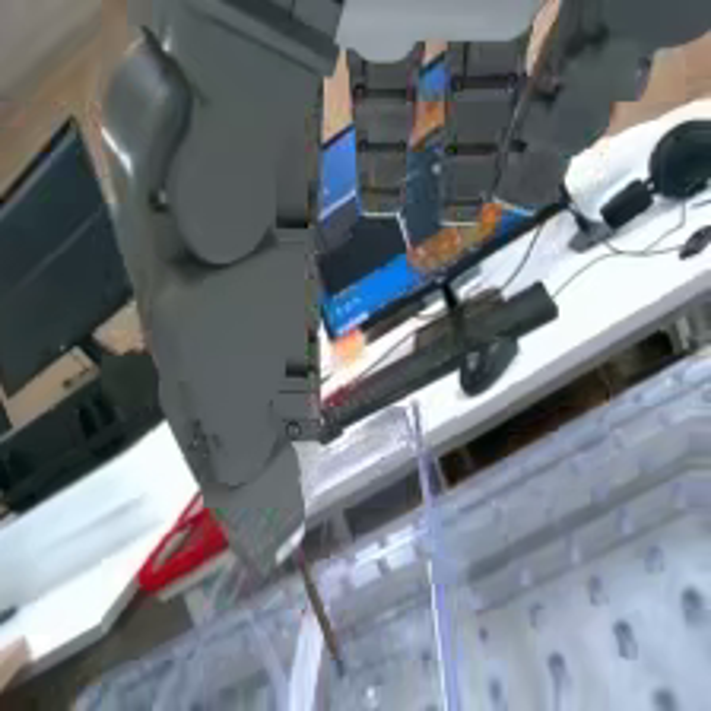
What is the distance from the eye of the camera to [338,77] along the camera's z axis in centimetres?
254.0

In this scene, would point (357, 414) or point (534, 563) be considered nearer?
point (534, 563)

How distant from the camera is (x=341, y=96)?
255.0 cm

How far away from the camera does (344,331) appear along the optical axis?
0.994 metres

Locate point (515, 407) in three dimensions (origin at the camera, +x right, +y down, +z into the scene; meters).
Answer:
(0.205, 0.054, 0.574)

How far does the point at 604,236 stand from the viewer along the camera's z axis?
889 millimetres

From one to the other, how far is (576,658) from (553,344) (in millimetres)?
481

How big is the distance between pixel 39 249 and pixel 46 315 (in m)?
0.125

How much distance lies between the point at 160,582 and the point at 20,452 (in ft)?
1.989

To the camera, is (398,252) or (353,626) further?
(398,252)

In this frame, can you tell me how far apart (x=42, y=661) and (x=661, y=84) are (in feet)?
9.599

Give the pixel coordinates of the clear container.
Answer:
[433,541]

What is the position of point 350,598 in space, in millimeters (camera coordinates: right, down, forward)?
(-6, 107, 253)

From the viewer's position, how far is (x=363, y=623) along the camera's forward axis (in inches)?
9.09

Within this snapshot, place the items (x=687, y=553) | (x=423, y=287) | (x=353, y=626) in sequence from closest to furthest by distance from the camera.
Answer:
(x=687, y=553)
(x=353, y=626)
(x=423, y=287)

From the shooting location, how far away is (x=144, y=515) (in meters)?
0.933

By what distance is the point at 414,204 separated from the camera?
0.929 metres

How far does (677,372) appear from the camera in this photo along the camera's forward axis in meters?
0.265
